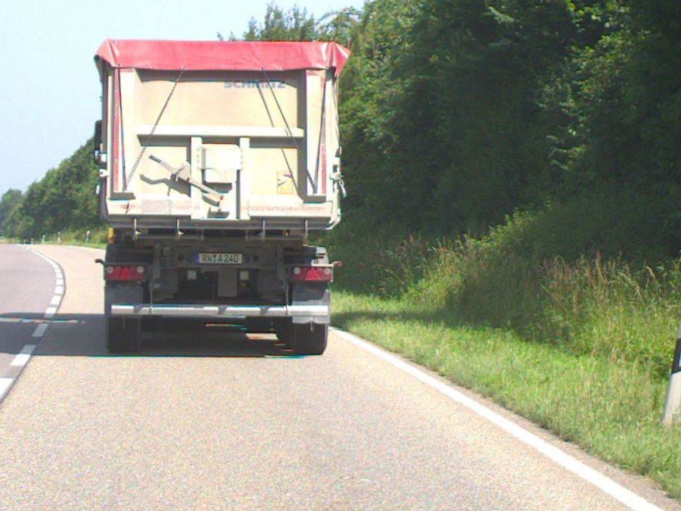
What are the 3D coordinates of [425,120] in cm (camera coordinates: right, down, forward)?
(208, -328, 6360)

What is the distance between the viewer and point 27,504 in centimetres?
1360

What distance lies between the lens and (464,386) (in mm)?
23105

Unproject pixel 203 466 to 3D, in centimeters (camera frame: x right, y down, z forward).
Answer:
(-82, 126, 1560)

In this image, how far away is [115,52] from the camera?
2684 centimetres

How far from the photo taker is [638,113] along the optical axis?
4082 centimetres

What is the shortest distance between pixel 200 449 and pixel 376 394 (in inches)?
213

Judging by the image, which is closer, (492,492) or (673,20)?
(492,492)

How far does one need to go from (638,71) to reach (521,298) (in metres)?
6.84

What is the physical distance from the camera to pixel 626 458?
53.9ft

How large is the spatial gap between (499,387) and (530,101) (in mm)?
26522

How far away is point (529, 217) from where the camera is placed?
162ft

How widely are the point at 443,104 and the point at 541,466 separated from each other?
44384 millimetres

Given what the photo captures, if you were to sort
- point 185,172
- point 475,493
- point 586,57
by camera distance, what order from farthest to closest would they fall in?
point 586,57
point 185,172
point 475,493

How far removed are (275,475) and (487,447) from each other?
244 cm

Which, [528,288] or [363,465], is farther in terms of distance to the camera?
[528,288]

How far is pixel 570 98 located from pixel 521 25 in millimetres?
4888

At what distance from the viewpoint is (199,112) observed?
26.9 metres

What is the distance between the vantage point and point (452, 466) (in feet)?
52.2

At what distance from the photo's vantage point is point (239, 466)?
1572 cm

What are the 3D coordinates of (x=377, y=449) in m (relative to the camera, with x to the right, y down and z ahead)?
(0.24, 1.26, 17.02)

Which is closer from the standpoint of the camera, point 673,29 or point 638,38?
point 673,29

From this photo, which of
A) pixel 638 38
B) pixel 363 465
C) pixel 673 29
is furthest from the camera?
pixel 638 38
